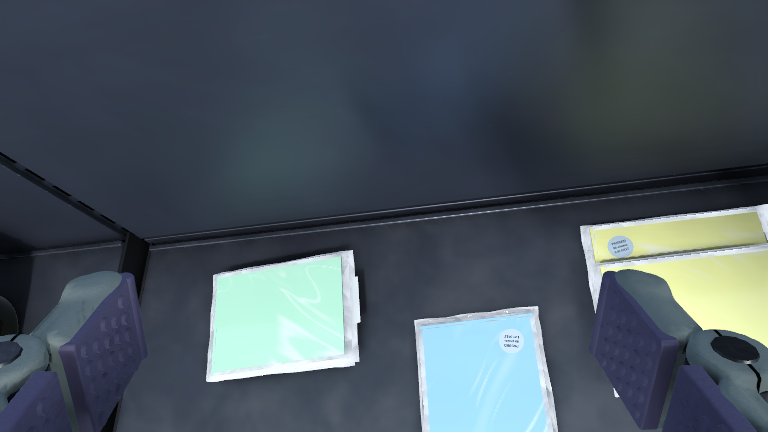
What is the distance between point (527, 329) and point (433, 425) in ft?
0.280

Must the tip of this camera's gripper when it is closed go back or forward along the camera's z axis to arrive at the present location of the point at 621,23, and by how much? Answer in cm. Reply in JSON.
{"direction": "forward", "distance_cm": 13.0}

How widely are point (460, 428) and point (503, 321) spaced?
0.239 ft

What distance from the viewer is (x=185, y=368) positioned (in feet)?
1.449

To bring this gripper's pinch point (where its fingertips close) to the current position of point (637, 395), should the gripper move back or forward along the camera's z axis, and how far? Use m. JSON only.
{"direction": "back", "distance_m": 0.020}

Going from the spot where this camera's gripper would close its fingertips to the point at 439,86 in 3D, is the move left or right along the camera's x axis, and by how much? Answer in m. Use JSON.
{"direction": "right", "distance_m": 0.032}

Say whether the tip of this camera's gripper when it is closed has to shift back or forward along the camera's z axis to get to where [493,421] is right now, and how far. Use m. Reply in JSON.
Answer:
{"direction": "forward", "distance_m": 0.221}

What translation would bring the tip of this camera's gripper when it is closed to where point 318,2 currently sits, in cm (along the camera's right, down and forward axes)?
(-2.6, -11.7, 12.0)

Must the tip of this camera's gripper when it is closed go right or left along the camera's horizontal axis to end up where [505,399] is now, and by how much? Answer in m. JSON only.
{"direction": "right", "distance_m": 0.078}

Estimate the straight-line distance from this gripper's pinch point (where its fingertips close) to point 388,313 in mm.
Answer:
281

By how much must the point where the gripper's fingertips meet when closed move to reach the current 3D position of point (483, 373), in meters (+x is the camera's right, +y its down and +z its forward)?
(0.067, 0.078, 0.235)

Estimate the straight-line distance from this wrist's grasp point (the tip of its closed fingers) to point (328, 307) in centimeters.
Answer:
28.1

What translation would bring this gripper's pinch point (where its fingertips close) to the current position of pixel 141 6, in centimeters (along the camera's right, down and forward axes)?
(-10.6, -11.6, 12.3)

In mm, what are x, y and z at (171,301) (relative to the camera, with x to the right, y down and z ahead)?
(-171, 69, 471)

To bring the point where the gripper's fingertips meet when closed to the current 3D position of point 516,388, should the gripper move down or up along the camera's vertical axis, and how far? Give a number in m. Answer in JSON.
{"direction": "down", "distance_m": 0.085}

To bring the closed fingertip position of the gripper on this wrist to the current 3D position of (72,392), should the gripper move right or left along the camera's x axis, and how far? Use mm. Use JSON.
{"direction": "left", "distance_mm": 56}

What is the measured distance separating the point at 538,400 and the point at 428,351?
2.97 inches

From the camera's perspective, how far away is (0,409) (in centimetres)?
9.1

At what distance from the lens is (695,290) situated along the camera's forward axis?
1.154 ft

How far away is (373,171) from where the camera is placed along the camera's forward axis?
1.285ft
